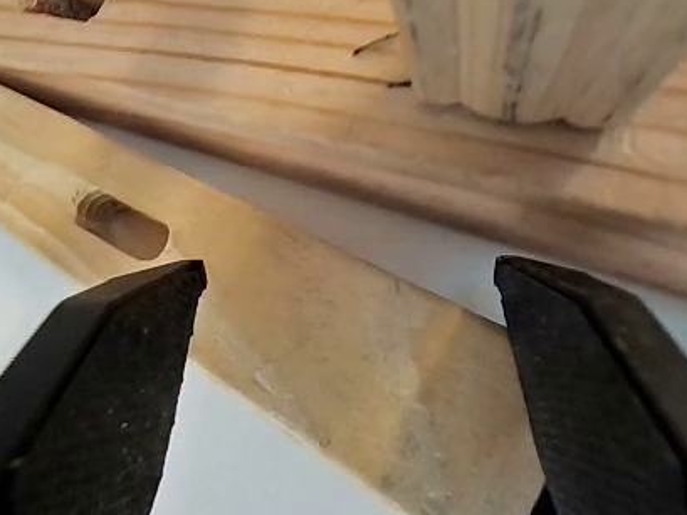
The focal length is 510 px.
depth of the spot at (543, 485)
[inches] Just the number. 3
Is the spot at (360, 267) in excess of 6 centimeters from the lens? Yes
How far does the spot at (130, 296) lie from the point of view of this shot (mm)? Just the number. 76
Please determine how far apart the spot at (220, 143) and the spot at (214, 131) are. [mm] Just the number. 8
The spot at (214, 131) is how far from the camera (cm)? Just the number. 13
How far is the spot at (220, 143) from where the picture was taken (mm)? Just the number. 141
